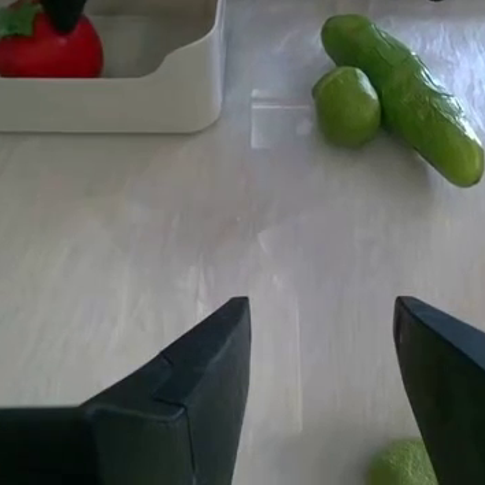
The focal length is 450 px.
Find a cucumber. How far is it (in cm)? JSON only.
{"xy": [422, 113], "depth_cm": 28.9}
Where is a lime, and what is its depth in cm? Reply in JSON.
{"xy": [343, 93], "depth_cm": 29.1}
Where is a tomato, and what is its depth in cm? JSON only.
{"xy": [32, 52], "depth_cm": 28.4}
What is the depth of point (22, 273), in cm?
27.6
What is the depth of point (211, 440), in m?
0.070
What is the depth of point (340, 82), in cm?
29.2
